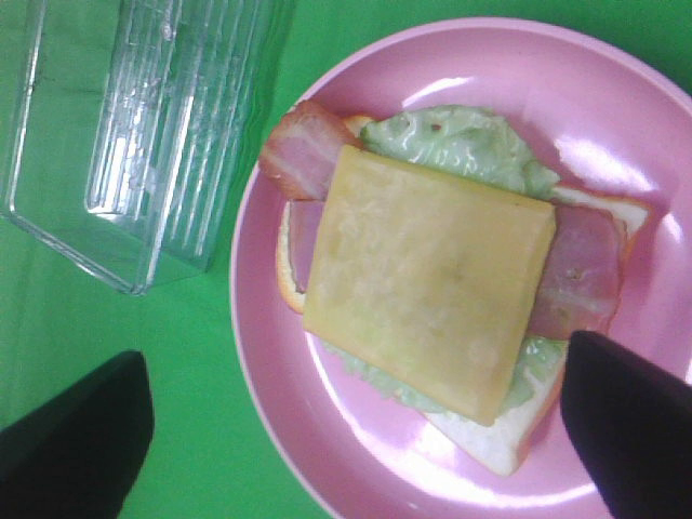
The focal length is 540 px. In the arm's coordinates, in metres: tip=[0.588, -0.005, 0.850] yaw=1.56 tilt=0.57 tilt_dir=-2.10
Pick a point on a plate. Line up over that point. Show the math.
Plate: at (599, 116)
Spot straight below the gripper: (455, 308)
Offset right in the image: about 0.042 m
Offset up in the image: about 0.067 m
Image right, in the arm's axes = (cos(yaw), sin(yaw)) = (cos(1.56), sin(1.56)) = (0.011, 1.000)
Image up, in the arm's axes = (-sin(yaw), cos(yaw)) = (-1.000, 0.011)
Move = offset right * image right + offset up * image up = 0.042 * (0.011, 1.000) + 0.067 * (-1.000, 0.011) = (-0.067, 0.043) m
Target = tip + move = (0.588, -0.005) + (-0.067, 0.043) = (0.521, 0.038) m
Length of the move = sqrt((-0.067)^2 + 0.043^2) = 0.080 m
Lined up before the move (within 0.02 m)? 0.080 >= 0.02, so no
